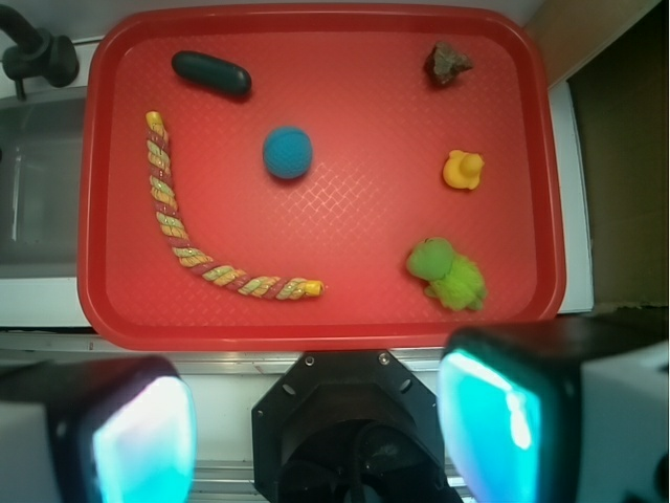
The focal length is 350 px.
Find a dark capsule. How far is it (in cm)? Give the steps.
Location: (211, 74)
Edge pixels: (207, 87), (217, 58)
Span in pixels = sqrt((217 - 207)^2 + (87 - 58)^2) = 31 px
Actual span: about 2.4 cm
Distance = focal length * actual span / span in pixels = 350 * 2.4 / 31 = 27.1 cm
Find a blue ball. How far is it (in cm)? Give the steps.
Location: (288, 152)
Edge pixels: (263, 152), (312, 152)
Span in pixels = 312 - 263 = 49 px
Actual span: about 3.7 cm
Distance = focal length * actual span / span in pixels = 350 * 3.7 / 49 = 26.4 cm
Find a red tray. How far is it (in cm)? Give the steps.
Location: (314, 326)
Edge pixels: (82, 177), (556, 177)
Span in pixels = 556 - 82 = 474 px
Actual span: about 37.8 cm
Distance = focal length * actual span / span in pixels = 350 * 37.8 / 474 = 27.9 cm
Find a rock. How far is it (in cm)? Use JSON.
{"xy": [447, 64], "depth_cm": 26.4}
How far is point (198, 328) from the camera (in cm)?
26.3
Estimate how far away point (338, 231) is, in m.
0.274
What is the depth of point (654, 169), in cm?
22.7
